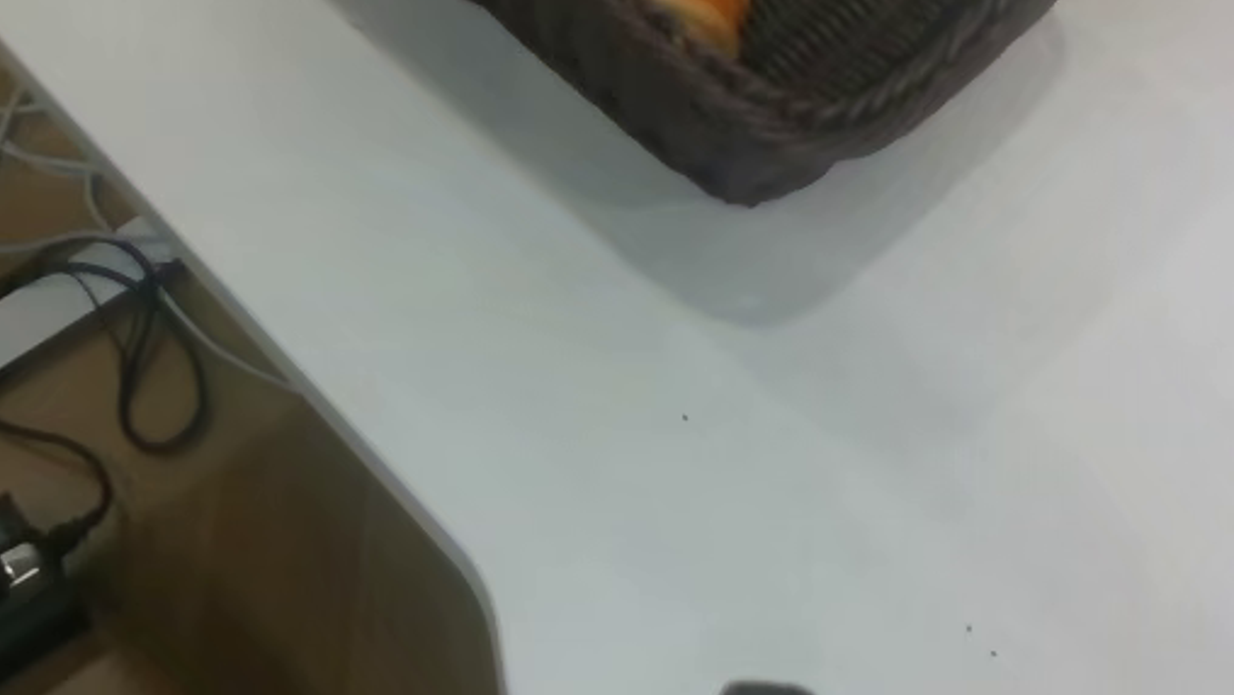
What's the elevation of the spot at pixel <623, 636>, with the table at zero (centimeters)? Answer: 0.0 cm.
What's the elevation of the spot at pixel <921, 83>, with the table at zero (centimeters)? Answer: 9.5 cm.
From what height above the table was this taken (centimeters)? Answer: 41.4 cm.
